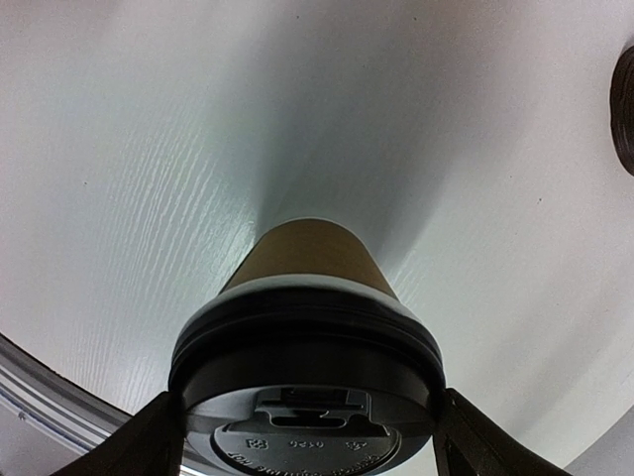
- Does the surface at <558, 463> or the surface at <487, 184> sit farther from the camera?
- the surface at <558, 463>
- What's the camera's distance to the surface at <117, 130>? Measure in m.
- about 0.156 m
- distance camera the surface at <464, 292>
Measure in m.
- about 0.190 m
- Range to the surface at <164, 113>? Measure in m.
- about 0.153 m
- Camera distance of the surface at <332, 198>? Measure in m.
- about 0.170 m
